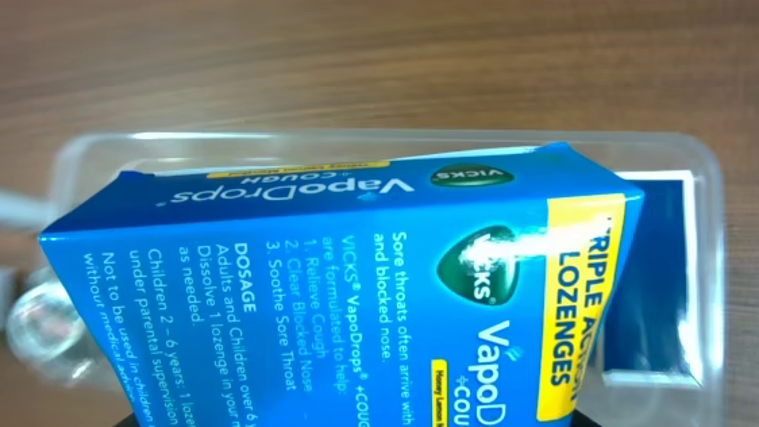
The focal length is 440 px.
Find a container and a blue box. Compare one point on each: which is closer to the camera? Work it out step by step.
Container: pixel (661, 412), depth ~ 25.2 cm
Blue box: pixel (342, 311), depth ~ 5.9 cm
Compare the depths: 5.9 < 25.2
Closer: blue box
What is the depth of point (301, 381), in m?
0.064
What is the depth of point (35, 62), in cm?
38.5
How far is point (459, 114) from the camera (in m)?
0.298
